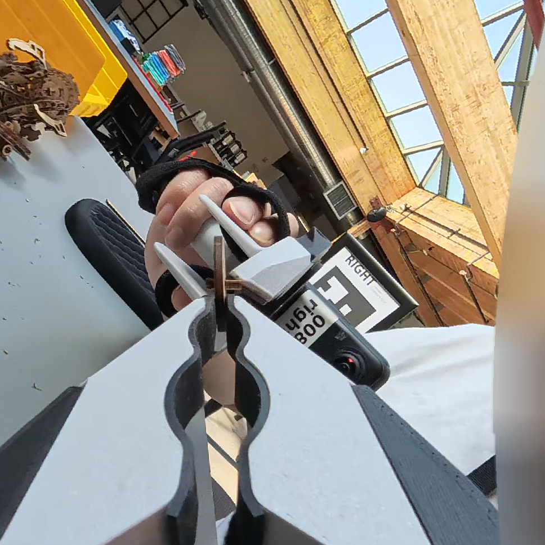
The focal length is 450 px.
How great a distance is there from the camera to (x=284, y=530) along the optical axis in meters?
0.06

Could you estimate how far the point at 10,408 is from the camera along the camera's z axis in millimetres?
186

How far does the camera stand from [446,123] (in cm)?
470.8

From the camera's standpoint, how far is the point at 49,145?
19.72 inches

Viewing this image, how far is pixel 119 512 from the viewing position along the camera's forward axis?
63 millimetres

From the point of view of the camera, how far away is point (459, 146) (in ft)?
15.73

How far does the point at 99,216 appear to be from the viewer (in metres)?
0.43

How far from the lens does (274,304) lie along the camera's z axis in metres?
0.27

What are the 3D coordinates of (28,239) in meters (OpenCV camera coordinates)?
(-0.174, -0.023, 0.311)

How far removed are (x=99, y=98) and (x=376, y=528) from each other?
737mm

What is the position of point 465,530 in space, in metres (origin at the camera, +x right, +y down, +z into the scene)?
(0.028, 0.039, 0.066)

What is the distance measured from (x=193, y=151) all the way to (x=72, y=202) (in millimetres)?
3449

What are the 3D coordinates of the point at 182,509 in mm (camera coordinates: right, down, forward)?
(-14, 37, 65)

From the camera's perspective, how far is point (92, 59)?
1.735ft
